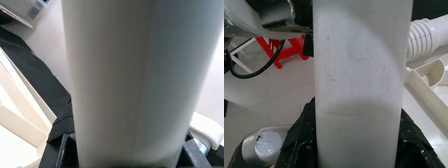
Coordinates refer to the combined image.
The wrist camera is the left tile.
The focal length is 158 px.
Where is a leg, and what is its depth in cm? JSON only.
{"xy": [122, 78], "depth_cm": 4.1}
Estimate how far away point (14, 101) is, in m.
0.370
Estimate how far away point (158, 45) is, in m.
0.038
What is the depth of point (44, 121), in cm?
35.7
